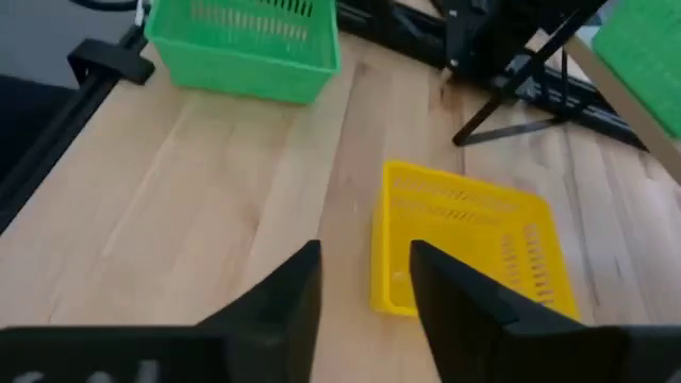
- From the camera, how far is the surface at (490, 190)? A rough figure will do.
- Estimated at 28 cm.
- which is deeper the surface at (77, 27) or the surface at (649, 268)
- The surface at (649, 268), I'd say.
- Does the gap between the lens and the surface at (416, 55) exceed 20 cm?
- Yes
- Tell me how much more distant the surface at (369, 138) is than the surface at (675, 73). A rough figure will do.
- Close to 13 cm.
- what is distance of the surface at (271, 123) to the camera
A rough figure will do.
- 32 cm, roughly.
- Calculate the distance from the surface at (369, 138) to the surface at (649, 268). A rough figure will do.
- Roughly 34 cm in a straight line.
